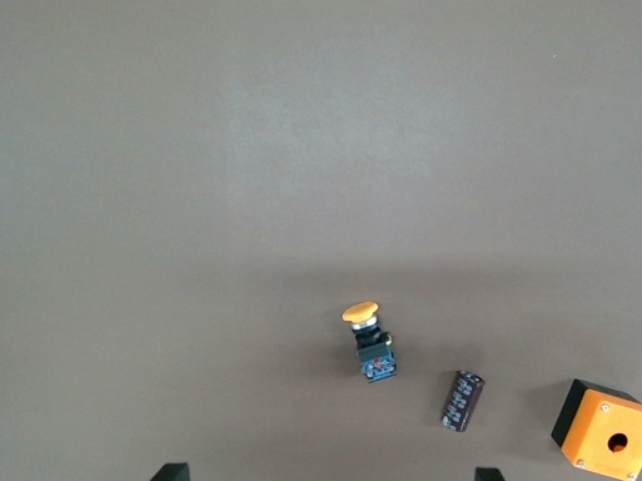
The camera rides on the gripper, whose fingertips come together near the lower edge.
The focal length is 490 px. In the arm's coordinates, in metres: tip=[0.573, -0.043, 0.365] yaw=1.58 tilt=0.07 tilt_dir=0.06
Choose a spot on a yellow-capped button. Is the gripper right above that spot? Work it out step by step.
Yellow-capped button: at (361, 312)
Going straight down, the gripper lands at: (353, 296)
Offset right in the image ≈ 0.007 m
Offset up in the image ≈ -0.012 m
Image right, in the arm's axes = (cos(yaw), sin(yaw)) = (cos(1.58), sin(1.58)) = (-0.009, 1.000)
Image up, in the arm's axes = (-sin(yaw), cos(yaw)) = (-1.000, -0.009)
Move = offset right × image right + offset up × image up = 0.007 × (-0.009, 1.000) + (-0.012) × (-1.000, -0.009) = (0.012, 0.007) m
Target = tip + move = (0.573, -0.043) + (0.012, 0.007) = (0.585, -0.036) m
Distance to move = √(0.012² + 0.007²) = 0.014 m
Lined up (within 0.02 m)? 0.014 < 0.02, so yes
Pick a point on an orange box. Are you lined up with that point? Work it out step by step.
Orange box: at (606, 431)
Going straight down, the gripper lands at: (353, 296)
Offset right in the image ≈ 0.258 m
Offset up in the image ≈ -0.135 m
Image right, in the arm's axes = (cos(yaw), sin(yaw)) = (cos(1.58), sin(1.58)) = (-0.009, 1.000)
Image up, in the arm's axes = (-sin(yaw), cos(yaw)) = (-1.000, -0.009)
Move = offset right × image right + offset up × image up = 0.258 × (-0.009, 1.000) + (-0.135) × (-1.000, -0.009) = (0.133, 0.259) m
Target = tip + move = (0.573, -0.043) + (0.133, 0.259) = (0.706, 0.216) m
Distance to move = √(0.133² + 0.259²) = 0.291 m
Lined up (within 0.02 m)? 0.291 ≥ 0.02, so no
